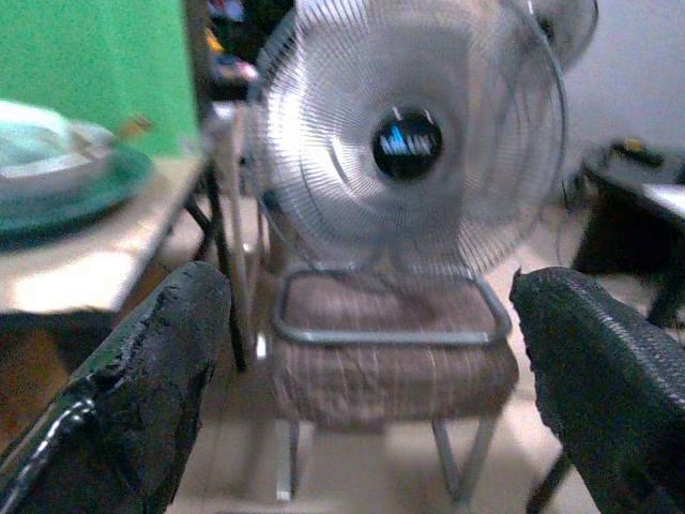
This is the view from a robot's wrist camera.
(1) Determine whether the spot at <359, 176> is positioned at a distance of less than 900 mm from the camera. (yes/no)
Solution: yes
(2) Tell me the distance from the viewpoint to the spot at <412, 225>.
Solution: 63.2 cm
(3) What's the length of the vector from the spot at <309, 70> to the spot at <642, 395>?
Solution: 55.7 cm
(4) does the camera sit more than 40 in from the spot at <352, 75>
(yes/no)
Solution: no
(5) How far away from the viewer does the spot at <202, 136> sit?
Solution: 57.2 cm
